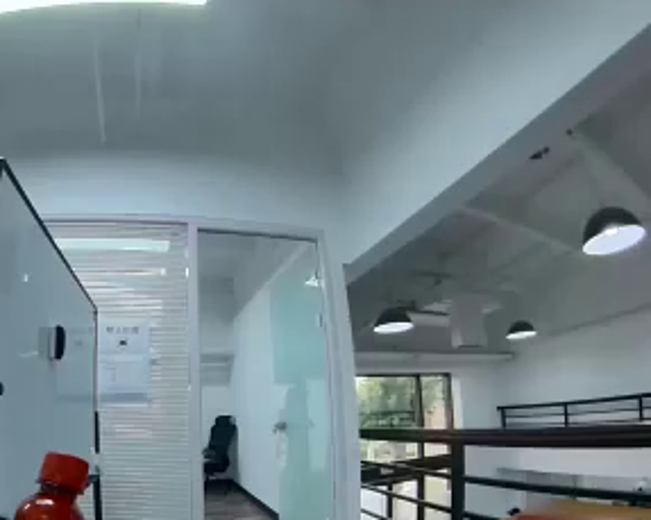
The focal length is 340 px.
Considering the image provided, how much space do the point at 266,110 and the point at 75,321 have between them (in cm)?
243.2

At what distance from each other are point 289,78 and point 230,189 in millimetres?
1102

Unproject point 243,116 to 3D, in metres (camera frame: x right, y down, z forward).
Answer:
(-0.606, -1.200, 2.847)

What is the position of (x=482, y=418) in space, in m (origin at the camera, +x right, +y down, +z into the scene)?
(3.570, 3.145, 7.076)

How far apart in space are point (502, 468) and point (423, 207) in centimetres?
723.0

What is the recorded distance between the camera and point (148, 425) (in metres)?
1.561

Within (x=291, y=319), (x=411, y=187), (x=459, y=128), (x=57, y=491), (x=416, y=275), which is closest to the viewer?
(x=57, y=491)

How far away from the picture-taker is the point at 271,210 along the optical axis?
2563mm

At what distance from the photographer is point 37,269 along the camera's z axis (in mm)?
775

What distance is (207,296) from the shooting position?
484.3 cm

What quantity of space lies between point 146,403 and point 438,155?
6.965 feet

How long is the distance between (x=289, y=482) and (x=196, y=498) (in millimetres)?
1124

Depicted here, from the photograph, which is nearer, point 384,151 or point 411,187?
point 411,187

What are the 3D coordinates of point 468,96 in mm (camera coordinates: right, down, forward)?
(743, -833, 1818)

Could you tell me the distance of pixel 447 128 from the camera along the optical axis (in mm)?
1942

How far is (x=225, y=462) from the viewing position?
4089mm

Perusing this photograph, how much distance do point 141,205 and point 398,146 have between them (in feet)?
5.546

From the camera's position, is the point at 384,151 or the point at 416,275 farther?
the point at 416,275

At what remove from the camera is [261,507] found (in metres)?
3.245

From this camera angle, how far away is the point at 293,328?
280.0 cm

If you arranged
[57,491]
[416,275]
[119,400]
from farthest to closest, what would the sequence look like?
[416,275] > [119,400] > [57,491]

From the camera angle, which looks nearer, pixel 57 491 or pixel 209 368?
pixel 57 491

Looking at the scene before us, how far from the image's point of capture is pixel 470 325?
5436 millimetres
